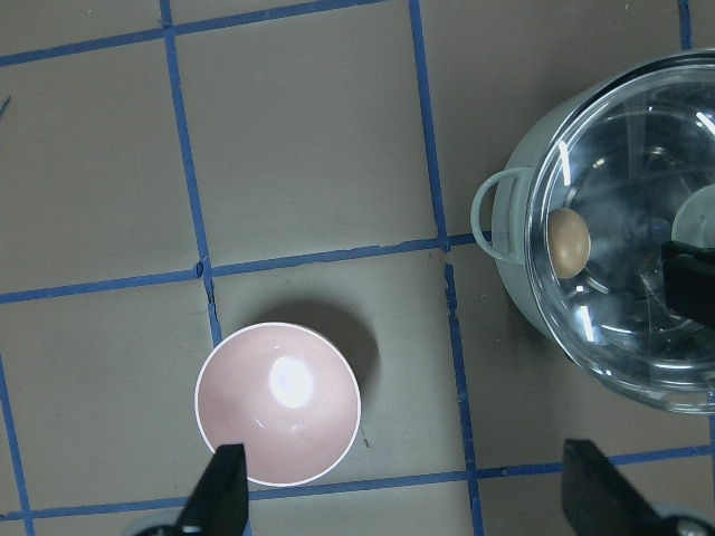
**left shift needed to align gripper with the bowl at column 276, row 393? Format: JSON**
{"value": true}

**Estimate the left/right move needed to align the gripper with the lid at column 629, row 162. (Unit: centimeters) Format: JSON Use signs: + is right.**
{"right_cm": 22.0}

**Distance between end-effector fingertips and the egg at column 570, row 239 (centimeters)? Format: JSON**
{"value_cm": 31.6}

